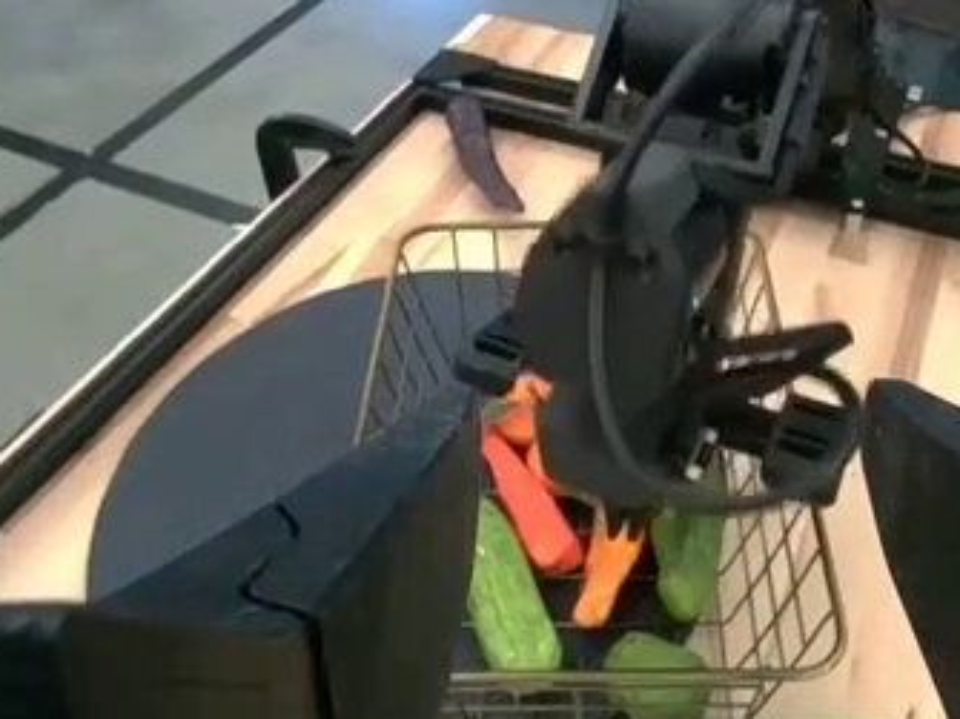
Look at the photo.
Query: To tow the basket seen at <763, 637> further from the centre of the photo, which side of it should the rope be tied to, left or right?
Result: right
Query: If the image were rotated by four quarter turns, would the basket seen at <763, 637> sit on the left or right?
Result: right
